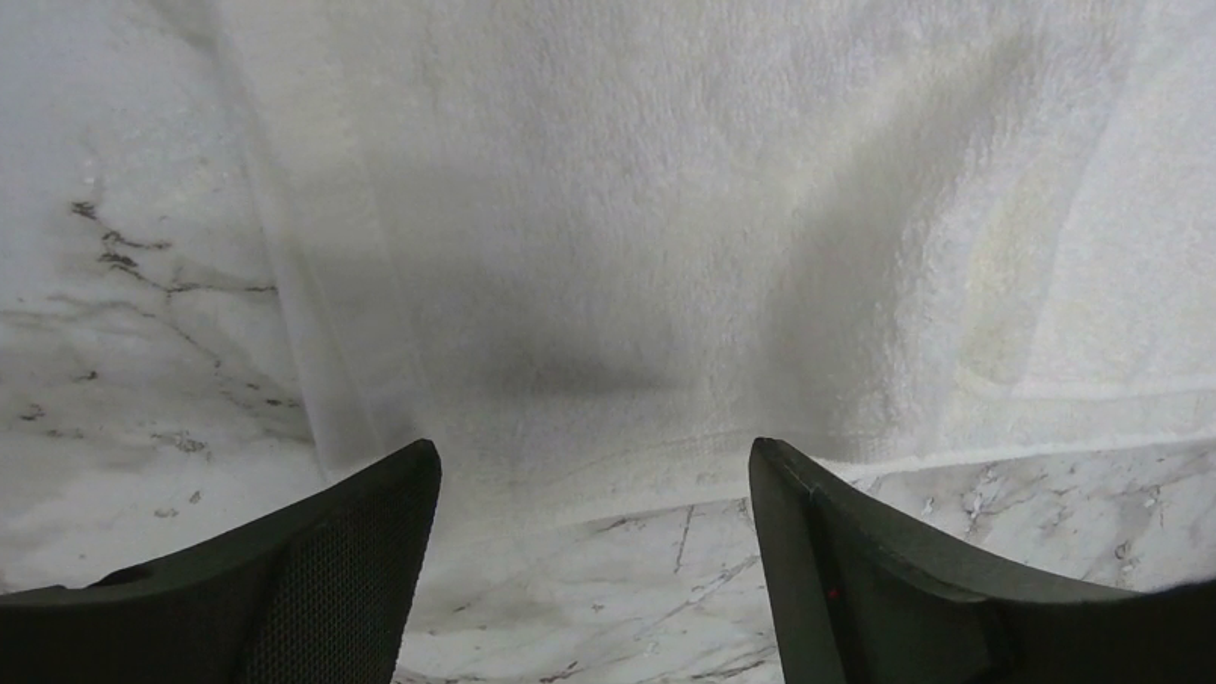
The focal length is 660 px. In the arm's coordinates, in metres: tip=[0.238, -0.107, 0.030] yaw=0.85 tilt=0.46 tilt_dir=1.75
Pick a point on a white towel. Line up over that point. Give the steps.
White towel: pixel (678, 227)
Where the gripper would land: (571, 402)
Error right in the picture ≈ 0.026 m
Error up in the picture ≈ 0.044 m
Picture right, in the arm's axes = (cos(yaw), sin(yaw)) = (cos(0.85), sin(0.85)) = (0.660, 0.751)
Picture up, in the arm's axes = (-sin(yaw), cos(yaw)) = (-0.751, 0.660)
Move = error right × picture right + error up × picture up = 0.026 × (0.660, 0.751) + 0.044 × (-0.751, 0.660) = (-0.016, 0.049) m
New position = tip + move = (0.238, -0.107) + (-0.016, 0.049) = (0.222, -0.058) m
Distance to move = √((-0.016)² + 0.049²) = 0.052 m
Lined up already (within 0.02 m)? 0.052 ≥ 0.02, so no
